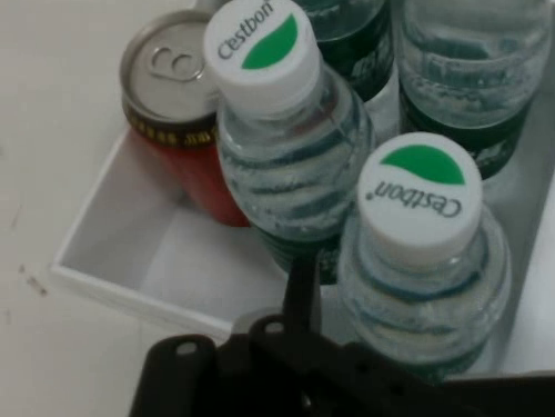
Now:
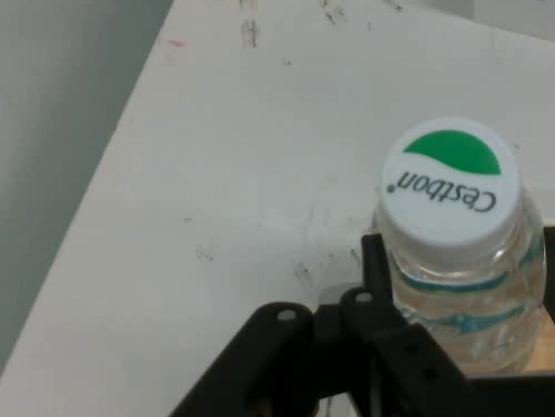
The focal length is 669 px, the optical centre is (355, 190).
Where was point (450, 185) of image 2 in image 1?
moved
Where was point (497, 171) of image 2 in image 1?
moved
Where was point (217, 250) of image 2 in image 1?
out of view
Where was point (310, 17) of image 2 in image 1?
out of view
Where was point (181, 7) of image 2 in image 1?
out of view
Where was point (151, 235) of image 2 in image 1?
out of view
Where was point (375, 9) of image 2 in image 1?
[16, 293]
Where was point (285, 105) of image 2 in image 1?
out of view
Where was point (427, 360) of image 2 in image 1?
on the gripper
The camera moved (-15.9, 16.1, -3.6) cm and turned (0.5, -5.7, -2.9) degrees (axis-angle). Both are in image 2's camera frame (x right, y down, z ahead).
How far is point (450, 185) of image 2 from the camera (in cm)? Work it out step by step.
In image 1: it moved, so can't triangulate
Depth ≈ 16.1 cm
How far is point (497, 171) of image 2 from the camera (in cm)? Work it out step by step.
In image 1: it moved, so can't triangulate
Depth ≈ 16.0 cm
